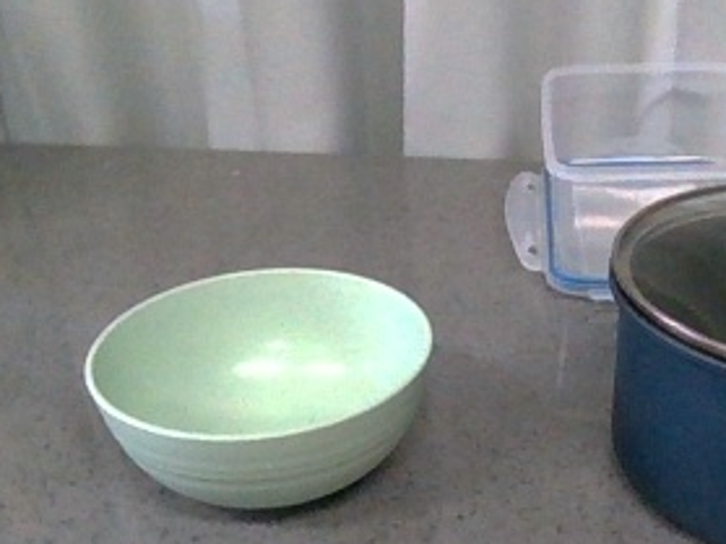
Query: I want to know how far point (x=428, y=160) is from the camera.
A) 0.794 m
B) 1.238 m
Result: A)
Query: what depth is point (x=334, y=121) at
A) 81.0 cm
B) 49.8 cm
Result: A)
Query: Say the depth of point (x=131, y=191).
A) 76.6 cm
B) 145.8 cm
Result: A)
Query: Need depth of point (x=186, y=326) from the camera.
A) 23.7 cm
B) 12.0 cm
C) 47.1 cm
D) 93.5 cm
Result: C)
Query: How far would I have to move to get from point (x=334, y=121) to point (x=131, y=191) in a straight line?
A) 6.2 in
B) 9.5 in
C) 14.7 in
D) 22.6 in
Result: A)
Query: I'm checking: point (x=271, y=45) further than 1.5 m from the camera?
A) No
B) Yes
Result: A)
